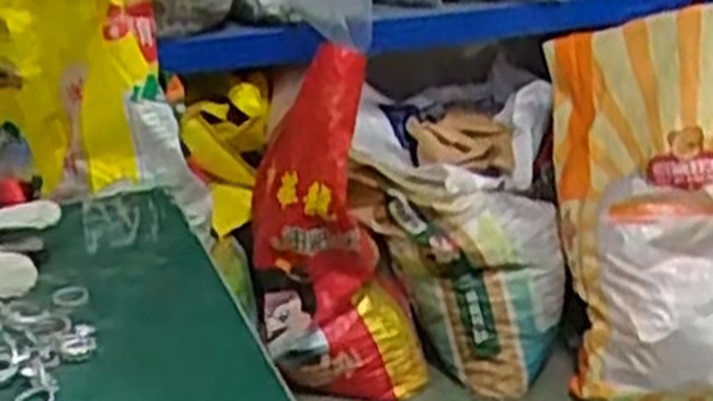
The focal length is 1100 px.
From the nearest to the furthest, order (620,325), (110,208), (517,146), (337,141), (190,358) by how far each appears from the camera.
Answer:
(190,358)
(110,208)
(337,141)
(620,325)
(517,146)

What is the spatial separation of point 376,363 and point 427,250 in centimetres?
20.3

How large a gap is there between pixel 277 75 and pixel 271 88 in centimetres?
3.4

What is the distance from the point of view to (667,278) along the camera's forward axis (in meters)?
1.73

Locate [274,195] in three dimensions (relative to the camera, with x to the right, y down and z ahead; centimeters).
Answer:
(-12.6, -0.8, 168.4)

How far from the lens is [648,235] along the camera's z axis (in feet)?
5.71

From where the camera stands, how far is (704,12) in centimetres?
171.3

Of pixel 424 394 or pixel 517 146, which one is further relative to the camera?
pixel 517 146

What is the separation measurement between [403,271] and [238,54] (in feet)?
1.45

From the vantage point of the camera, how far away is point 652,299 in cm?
173.2

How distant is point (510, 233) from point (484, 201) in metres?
0.07

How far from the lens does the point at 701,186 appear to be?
173.9 cm

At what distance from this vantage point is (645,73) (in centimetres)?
177.0

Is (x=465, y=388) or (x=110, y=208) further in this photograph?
(x=465, y=388)

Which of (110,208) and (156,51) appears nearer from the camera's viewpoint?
(110,208)

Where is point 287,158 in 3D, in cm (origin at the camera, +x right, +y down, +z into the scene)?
(-10.5, -6.4, 166.5)

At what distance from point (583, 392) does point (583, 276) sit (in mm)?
185

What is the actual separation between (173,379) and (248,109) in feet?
4.20

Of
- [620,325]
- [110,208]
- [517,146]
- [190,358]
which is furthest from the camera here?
[517,146]

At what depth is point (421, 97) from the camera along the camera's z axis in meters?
2.14

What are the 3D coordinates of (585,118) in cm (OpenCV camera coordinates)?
(38.4, -13.8, 185.7)

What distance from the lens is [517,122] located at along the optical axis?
2.09 meters

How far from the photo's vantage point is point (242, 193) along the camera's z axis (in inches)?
72.17
